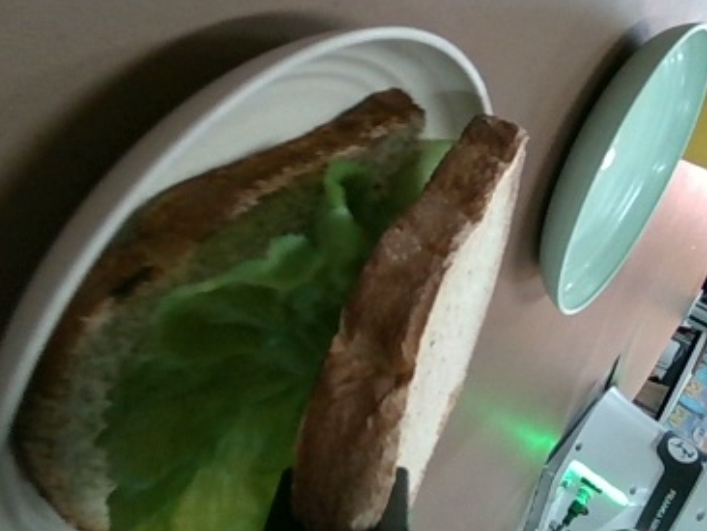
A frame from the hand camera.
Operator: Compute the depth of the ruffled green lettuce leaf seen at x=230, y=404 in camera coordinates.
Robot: 7.8 inches
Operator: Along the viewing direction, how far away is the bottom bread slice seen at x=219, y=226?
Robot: 7.2 inches
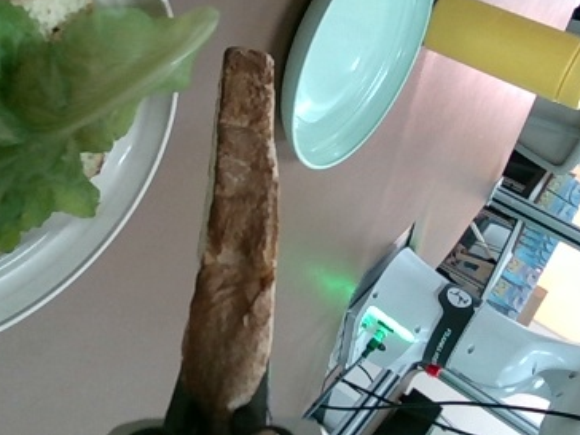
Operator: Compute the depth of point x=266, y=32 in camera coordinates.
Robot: 15.7 inches
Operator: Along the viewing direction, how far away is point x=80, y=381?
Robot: 16.9 inches
